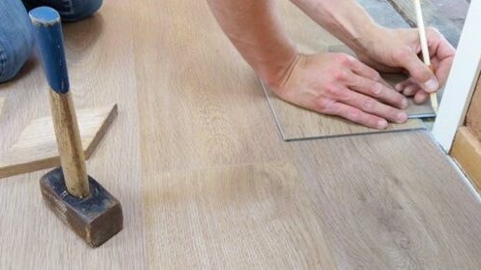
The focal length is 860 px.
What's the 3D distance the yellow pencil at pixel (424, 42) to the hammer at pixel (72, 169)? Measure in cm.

47.2 cm

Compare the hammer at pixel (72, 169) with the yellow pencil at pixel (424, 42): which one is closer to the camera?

the hammer

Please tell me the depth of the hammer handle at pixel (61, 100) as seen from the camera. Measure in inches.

32.6 in

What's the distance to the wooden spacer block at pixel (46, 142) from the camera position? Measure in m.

1.017 m

